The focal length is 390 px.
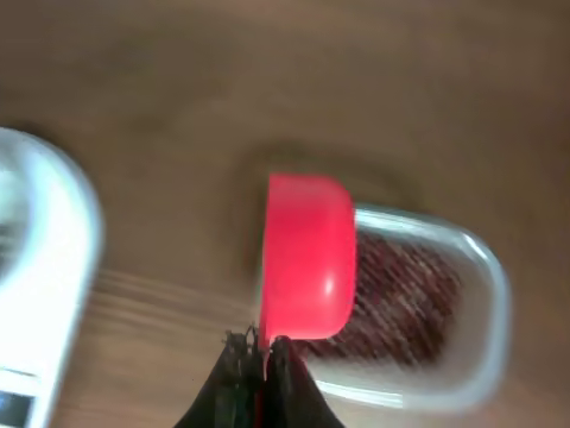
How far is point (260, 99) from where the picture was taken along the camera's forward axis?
1.095ft

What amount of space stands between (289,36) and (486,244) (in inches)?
10.06

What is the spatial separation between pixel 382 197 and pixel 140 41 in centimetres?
24.9

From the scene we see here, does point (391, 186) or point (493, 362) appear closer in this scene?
point (493, 362)

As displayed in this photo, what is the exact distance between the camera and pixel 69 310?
26.6cm

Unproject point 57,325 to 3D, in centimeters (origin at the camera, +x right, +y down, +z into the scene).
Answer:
(-16.1, 7.9, 26.4)

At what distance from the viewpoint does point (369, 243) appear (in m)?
0.28

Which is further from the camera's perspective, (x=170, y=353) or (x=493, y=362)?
(x=170, y=353)

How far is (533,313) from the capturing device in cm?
34.7

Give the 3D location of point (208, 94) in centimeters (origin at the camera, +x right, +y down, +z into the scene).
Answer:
(-6.6, -10.2, 32.7)

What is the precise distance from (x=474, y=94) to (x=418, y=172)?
9.8 centimetres

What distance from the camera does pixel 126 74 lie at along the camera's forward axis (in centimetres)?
31.8

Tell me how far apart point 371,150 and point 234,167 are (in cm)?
12.1

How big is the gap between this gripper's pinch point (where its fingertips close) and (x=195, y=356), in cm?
22.6

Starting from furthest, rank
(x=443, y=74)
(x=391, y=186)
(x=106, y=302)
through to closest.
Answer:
(x=443, y=74) → (x=391, y=186) → (x=106, y=302)

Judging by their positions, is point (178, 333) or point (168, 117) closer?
point (178, 333)

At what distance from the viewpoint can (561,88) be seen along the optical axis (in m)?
0.38

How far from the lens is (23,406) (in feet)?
0.84

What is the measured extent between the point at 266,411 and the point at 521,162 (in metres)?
0.38

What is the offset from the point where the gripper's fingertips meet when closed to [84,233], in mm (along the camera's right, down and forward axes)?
(-136, -21, 170)

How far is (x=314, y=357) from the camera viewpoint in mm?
267

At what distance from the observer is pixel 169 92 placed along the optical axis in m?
0.32

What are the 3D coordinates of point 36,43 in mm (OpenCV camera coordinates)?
(-208, -143, 310)

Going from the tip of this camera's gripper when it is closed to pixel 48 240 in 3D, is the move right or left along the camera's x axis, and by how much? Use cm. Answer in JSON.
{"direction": "left", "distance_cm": 15.7}

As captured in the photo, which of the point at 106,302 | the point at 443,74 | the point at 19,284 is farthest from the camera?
the point at 443,74

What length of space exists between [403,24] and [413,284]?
24.4cm

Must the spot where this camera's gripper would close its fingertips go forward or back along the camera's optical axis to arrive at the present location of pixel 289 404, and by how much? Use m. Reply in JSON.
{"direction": "back", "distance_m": 0.033}
